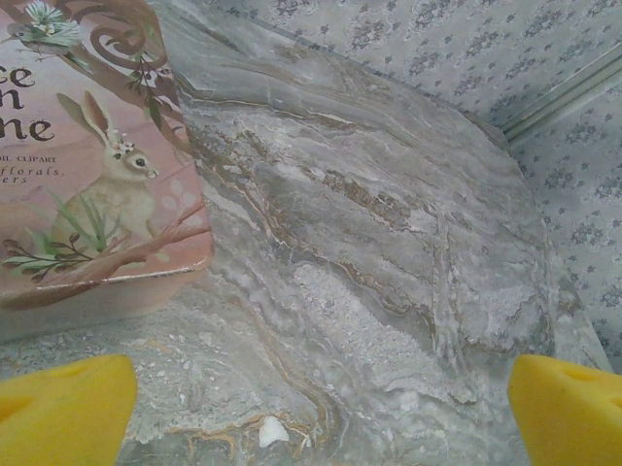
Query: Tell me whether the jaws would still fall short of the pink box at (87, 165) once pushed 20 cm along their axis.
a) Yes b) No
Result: b) No
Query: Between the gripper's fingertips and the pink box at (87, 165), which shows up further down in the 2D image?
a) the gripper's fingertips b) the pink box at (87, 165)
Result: a) the gripper's fingertips
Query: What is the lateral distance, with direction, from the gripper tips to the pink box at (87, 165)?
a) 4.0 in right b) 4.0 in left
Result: b) 4.0 in left
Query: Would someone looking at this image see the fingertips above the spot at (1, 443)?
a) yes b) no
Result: a) yes
